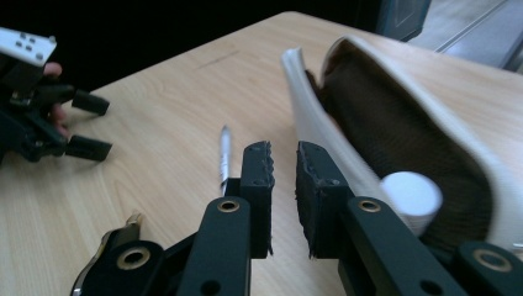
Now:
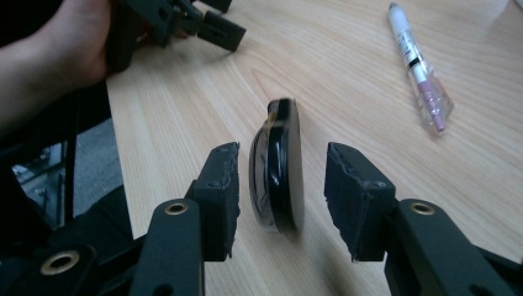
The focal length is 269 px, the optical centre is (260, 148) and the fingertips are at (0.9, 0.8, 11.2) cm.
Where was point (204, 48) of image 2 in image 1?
[75, 158]
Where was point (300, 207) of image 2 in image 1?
out of view
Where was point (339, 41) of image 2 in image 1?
[186, 155]
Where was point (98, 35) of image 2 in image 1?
out of view
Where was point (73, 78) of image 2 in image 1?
out of view
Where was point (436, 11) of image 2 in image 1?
[253, 133]
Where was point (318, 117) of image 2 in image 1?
[156, 229]
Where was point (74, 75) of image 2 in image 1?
out of view
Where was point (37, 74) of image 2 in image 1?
out of view
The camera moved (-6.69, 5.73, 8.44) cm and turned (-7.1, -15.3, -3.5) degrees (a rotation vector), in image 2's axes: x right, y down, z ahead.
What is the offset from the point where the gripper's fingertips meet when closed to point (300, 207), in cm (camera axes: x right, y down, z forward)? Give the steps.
Same point in image 1: out of view, so can't triangulate
Estimated depth ≈ 12.4 cm
Right of the camera = (x - centre x) × depth / focal length = (300 - 260) × 12.4 / 269 = 1.8 cm
Down from the camera = (y - centre y) × depth / focal length = (207 - 148) × 12.4 / 269 = 2.7 cm
From the fingertips = (right, down, depth) - fingertips = (1.8, 2.7, 12.4) - (0.9, 0.8, 11.2) = (0.9, 1.9, 1.2) cm
Is that point where the fingertips would close? no
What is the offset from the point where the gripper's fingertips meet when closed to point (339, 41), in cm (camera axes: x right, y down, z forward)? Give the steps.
Same point in image 1: (186, 155)
Lens distortion: small
Corrected for the turn = (186, 155) rotated by (7.1, 15.3, 3.5) degrees = (260, 120)
Shift in x = 260 - 339 = -79 px
Pixels from centre = 260 - 260 = 0 px
Depth = (focal length × move right - pixels from centre × move ahead) / shift = (269 × (-6.69) - 0 × 8.44) / (-79) = (-1799.61 - 0) / (-79) = -1799.61 / (-79) = 22.8 cm
Right of the camera ≈ 6.8 cm
Down from the camera ≈ -9.2 cm
From the fingertips = (right, down, depth) - fingertips = (6.8, -9.2, 22.8) - (0.9, 0.8, 11.2) = (5.9, -10.0, 11.6) cm
Is that point where the fingertips would close? no
